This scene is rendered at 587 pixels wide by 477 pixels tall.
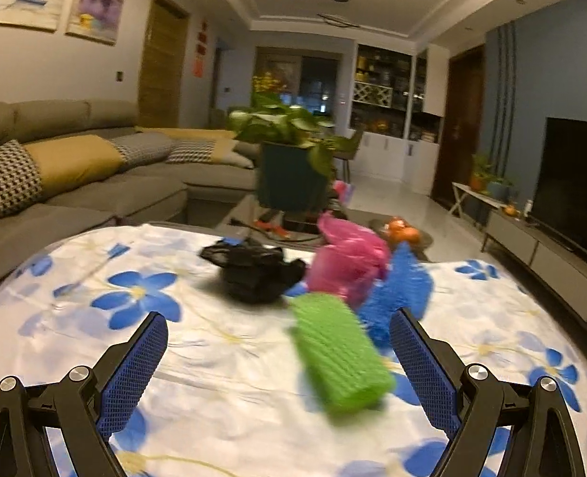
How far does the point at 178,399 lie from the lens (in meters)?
0.174

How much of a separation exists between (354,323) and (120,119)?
2.350m

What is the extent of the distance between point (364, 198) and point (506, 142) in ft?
5.889

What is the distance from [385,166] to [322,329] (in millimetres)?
4965

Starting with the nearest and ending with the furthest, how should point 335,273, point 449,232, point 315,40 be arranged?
point 335,273 < point 449,232 < point 315,40

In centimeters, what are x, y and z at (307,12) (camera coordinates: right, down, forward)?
(26.8, -351.2, 350.2)

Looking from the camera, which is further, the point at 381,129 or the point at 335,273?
the point at 381,129

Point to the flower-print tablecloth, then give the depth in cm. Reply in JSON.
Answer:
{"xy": [235, 409], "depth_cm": 17.9}

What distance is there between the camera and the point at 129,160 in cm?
162.0

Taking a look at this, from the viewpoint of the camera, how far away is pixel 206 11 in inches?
119.41

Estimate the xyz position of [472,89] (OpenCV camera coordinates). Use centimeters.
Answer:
(240.5, -196.0, 293.0)

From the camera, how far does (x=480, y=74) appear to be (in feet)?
8.801

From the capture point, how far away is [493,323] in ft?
0.910

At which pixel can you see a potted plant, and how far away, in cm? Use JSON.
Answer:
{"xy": [292, 162], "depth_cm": 60.8}

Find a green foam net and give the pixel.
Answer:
[339, 361]

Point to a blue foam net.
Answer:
[401, 295]

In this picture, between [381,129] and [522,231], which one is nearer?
[522,231]

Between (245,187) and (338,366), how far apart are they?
1461 millimetres

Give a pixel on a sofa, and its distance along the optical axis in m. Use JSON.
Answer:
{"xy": [45, 181], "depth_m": 0.948}

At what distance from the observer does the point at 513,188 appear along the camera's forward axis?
2.143m

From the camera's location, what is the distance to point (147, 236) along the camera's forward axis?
0.378m

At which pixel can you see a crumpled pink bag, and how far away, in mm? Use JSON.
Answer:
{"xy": [349, 262], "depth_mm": 307}

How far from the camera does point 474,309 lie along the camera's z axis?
1.023 ft
